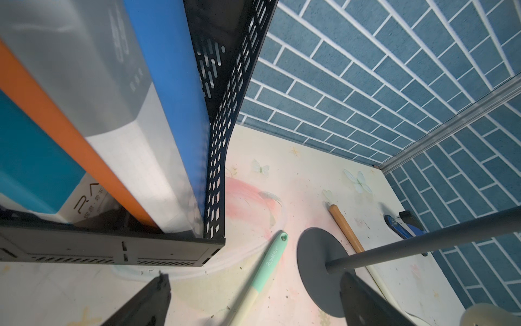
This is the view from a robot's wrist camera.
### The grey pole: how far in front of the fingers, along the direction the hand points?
8.6 cm

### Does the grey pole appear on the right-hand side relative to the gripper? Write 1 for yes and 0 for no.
1

